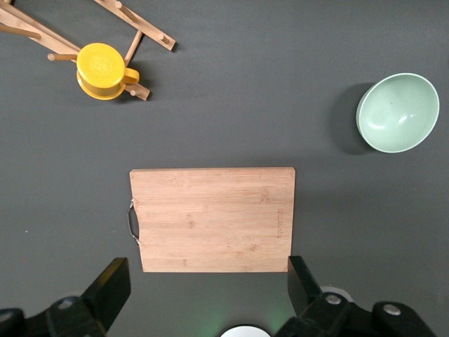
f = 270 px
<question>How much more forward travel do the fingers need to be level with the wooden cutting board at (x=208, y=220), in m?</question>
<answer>Approx. 0.405m</answer>
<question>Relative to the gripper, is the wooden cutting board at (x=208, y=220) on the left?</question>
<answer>Yes</answer>
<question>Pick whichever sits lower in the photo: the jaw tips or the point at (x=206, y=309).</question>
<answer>The point at (x=206, y=309)</answer>
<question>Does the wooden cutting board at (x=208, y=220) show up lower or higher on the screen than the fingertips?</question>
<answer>Higher</answer>
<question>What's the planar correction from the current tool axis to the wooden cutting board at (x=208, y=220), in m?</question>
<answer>0.030m to the left, 0.078m down</answer>
